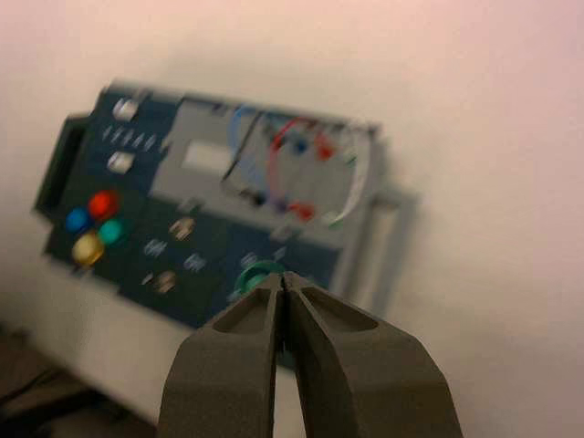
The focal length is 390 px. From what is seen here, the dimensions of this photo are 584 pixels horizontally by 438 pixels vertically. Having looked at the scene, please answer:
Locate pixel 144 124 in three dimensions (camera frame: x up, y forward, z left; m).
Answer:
(0.098, 0.390, 0.153)

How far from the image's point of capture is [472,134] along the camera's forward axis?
39.0 cm

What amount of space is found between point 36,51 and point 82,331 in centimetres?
44.6

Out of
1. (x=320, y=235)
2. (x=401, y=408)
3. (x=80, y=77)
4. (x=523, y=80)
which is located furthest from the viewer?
(x=80, y=77)

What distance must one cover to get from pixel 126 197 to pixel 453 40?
0.373m

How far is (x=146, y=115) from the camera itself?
0.391 metres

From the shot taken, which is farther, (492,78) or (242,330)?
(492,78)

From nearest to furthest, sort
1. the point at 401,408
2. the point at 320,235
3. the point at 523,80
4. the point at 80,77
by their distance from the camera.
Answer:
the point at 401,408, the point at 320,235, the point at 523,80, the point at 80,77

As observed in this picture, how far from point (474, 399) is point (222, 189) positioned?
29.2 cm

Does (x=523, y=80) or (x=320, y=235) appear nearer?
(x=320, y=235)

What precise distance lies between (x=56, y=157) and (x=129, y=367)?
260 millimetres

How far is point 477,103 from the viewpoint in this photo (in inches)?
15.51

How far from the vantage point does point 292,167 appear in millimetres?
338

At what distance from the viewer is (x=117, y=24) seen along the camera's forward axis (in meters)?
0.542

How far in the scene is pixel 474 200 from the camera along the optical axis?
0.380 metres

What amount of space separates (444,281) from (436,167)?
0.111 metres

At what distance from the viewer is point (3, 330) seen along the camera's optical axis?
51.2cm

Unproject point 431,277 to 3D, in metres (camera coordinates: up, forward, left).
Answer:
(-0.056, 0.379, -0.131)

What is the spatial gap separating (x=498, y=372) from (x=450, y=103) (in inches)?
10.08

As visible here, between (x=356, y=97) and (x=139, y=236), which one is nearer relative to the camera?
(x=139, y=236)

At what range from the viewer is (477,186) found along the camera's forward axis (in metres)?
0.381

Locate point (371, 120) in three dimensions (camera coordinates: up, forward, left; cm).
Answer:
(10.4, 41.9, -8.4)

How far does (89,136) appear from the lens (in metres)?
0.407
